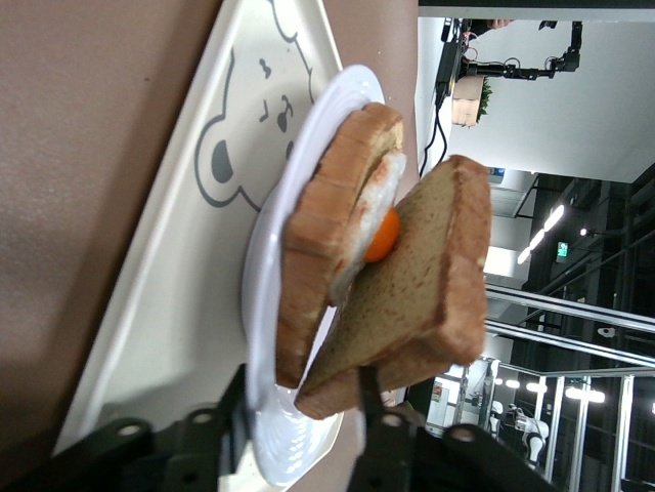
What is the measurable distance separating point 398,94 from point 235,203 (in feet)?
1.137

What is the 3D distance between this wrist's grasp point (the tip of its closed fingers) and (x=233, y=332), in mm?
50

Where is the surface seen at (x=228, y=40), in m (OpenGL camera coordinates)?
(-0.036, 0.074, -0.139)

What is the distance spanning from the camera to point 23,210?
0.293ft

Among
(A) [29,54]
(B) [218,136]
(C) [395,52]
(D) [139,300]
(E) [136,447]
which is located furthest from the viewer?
(C) [395,52]

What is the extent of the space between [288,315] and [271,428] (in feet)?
0.159

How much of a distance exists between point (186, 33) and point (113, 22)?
0.096 feet

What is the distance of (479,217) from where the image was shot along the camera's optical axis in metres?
0.158

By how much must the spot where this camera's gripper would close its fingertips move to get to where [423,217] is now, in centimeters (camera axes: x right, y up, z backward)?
(5.1, 7.6, -0.9)

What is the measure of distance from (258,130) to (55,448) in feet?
0.442

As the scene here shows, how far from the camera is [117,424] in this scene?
110 mm

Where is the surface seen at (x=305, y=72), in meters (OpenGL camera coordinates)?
(-0.013, 0.095, -0.210)

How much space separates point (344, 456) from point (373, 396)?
0.517m

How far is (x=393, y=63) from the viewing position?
40.1 cm

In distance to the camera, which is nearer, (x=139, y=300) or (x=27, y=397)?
(x=27, y=397)

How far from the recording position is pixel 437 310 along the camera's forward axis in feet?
0.414

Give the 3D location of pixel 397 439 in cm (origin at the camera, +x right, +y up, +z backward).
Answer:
(1.8, -5.2, -10.9)

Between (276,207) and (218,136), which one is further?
(218,136)

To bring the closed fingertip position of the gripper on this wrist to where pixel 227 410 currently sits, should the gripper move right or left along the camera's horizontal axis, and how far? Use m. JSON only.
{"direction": "left", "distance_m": 0.022}

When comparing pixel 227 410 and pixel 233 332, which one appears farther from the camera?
pixel 233 332

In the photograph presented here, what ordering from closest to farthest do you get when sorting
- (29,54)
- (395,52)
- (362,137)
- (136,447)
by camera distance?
(29,54)
(136,447)
(362,137)
(395,52)

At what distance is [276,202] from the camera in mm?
131

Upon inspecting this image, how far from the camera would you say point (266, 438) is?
150 mm

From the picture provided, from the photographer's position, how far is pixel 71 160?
9.8cm

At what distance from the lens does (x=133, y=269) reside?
0.120 m

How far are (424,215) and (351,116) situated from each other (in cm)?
5.7

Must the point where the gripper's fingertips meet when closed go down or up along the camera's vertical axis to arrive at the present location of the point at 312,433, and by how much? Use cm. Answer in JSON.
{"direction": "down", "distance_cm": 3.9}
